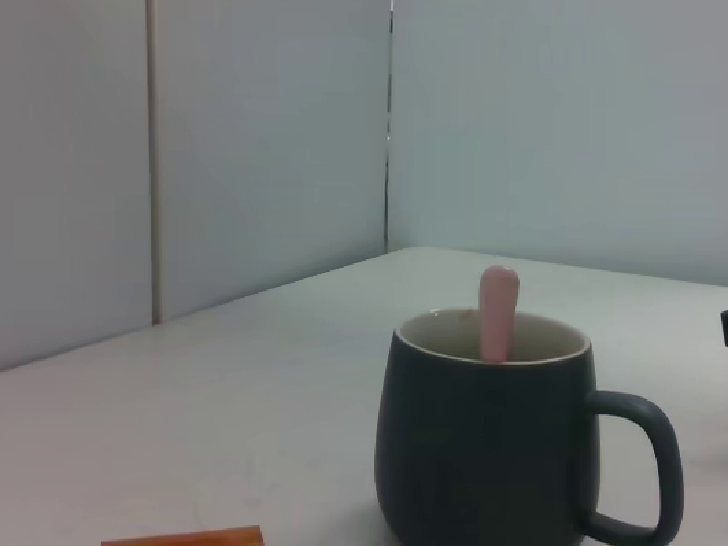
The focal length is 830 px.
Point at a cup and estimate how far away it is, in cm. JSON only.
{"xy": [487, 443], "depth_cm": 30.4}
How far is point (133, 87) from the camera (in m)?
0.613
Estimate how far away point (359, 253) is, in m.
0.947
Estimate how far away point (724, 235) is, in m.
0.845
